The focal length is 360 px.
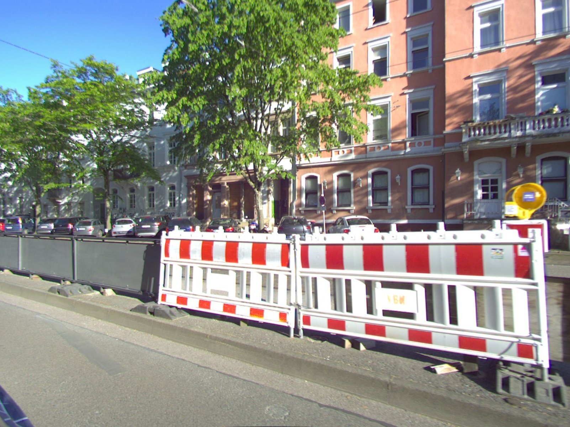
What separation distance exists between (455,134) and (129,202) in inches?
1100

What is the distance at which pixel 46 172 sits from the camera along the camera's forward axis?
2930 cm

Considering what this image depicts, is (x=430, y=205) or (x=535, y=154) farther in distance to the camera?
(x=430, y=205)

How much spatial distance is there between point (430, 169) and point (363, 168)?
3.79 metres

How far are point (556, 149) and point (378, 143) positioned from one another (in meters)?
8.34

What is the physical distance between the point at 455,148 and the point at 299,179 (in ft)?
31.6

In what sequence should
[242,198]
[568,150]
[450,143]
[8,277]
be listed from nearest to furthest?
[8,277]
[568,150]
[450,143]
[242,198]

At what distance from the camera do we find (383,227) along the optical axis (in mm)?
21115

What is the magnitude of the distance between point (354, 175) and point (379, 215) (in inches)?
112

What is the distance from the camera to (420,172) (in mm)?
20459

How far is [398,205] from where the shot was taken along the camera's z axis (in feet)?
68.1

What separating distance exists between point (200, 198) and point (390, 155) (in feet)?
51.1

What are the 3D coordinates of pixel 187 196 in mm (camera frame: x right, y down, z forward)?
(-8092, -1342, 29207)

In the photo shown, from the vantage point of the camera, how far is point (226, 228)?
19.5 metres

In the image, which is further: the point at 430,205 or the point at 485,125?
the point at 430,205

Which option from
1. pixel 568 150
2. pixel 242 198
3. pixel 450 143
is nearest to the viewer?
pixel 568 150

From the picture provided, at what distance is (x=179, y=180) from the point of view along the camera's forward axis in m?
29.8

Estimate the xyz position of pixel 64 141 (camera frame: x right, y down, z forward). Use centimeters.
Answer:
(-1925, -610, 3045)

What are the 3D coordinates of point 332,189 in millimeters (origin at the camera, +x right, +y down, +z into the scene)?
(3023, -1501, 22662)

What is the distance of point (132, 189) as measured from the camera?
33708 millimetres

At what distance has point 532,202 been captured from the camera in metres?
17.0

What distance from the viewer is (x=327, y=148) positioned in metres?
21.8

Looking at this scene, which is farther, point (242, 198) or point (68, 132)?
point (68, 132)
